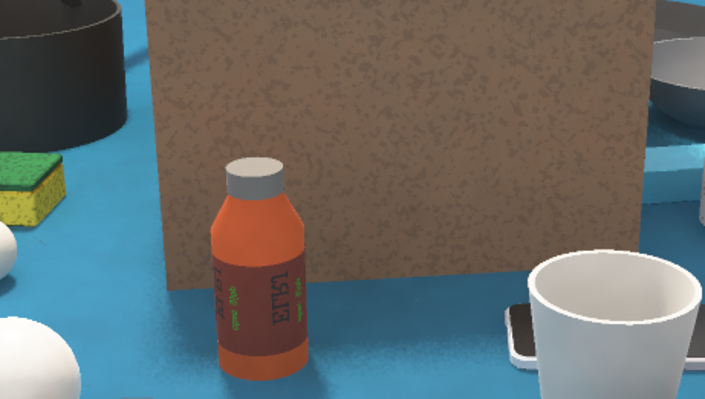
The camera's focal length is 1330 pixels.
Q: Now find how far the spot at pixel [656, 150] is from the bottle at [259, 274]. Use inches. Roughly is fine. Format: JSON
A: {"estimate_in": 16}
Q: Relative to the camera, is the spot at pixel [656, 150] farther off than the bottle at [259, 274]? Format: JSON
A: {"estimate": true}
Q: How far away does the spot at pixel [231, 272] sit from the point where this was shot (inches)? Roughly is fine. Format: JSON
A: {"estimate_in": 28}
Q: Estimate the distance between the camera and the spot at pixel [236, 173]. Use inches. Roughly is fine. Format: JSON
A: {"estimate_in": 27}
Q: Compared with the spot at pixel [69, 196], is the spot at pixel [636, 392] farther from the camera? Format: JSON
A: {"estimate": false}
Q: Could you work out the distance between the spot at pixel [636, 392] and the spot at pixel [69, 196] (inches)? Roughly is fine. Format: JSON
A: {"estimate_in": 20}
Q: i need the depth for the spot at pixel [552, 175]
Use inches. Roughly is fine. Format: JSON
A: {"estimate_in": 32}
